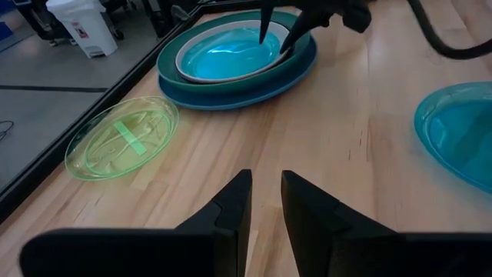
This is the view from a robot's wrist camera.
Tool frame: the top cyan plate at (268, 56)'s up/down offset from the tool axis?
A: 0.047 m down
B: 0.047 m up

B

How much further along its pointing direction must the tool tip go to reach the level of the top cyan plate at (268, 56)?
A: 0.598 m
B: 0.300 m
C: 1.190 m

B

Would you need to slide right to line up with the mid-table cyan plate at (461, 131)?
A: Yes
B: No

A

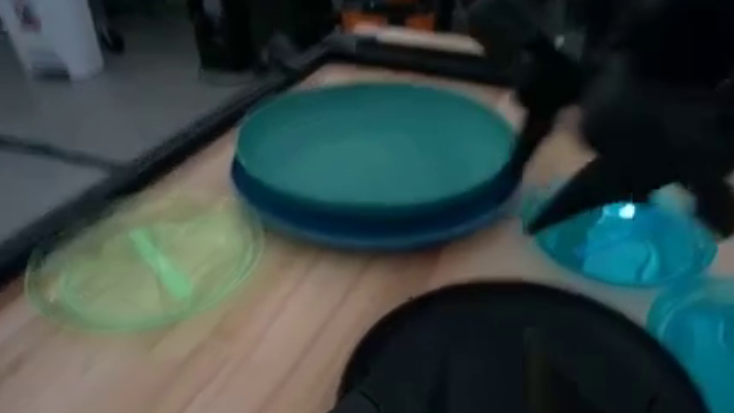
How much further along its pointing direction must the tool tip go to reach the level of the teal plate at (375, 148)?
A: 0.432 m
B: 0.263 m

A

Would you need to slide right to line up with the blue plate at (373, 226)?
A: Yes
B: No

B

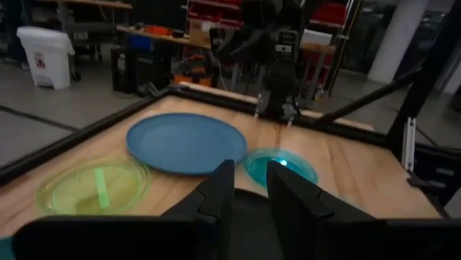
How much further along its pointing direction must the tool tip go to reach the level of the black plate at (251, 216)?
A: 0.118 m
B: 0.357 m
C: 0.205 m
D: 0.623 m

C

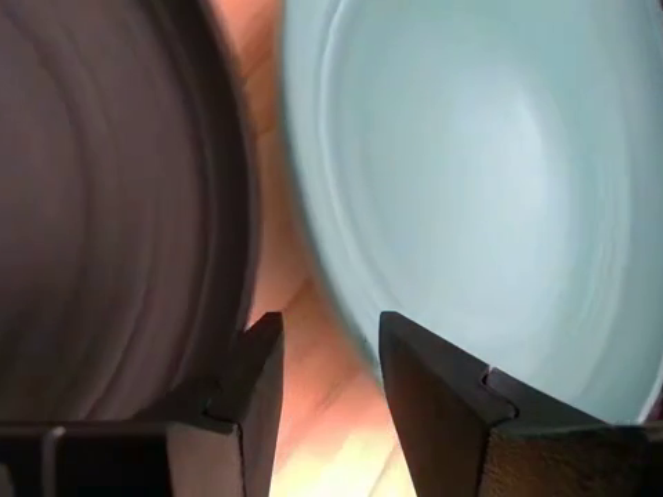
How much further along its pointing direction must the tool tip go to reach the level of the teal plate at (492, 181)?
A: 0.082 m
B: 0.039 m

A

